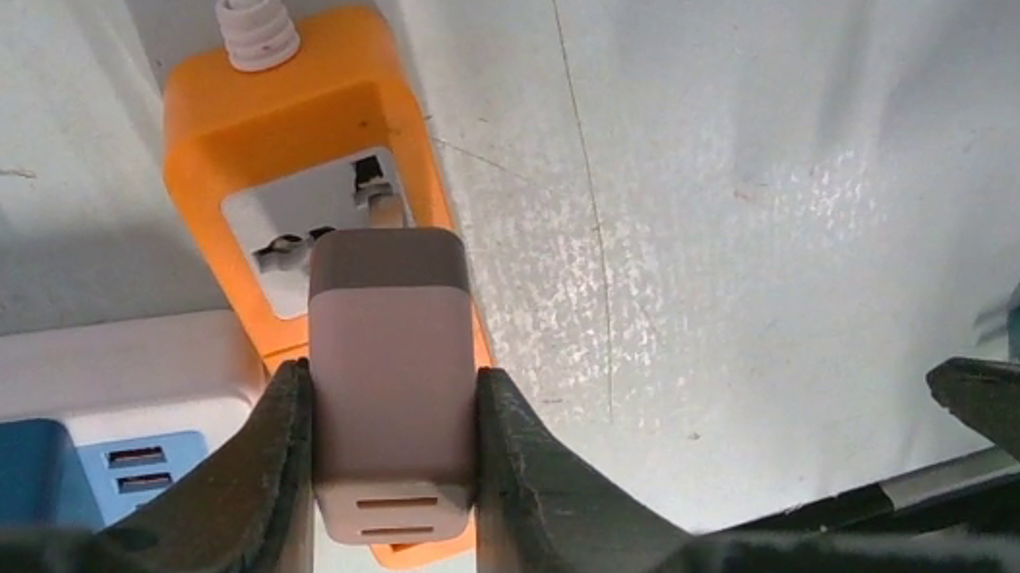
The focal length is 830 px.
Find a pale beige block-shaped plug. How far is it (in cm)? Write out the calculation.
Location: (391, 378)
Edges: (392, 229), (392, 544)
Size in the image = 544 - 229 = 315 px
Physical size ≈ 5.2 cm
Distance = focal length * physical size / size in the image = 830 * 5.2 / 315 = 13.7 cm
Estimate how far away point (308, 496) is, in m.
0.092
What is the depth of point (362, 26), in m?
0.159
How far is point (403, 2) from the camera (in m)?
0.168
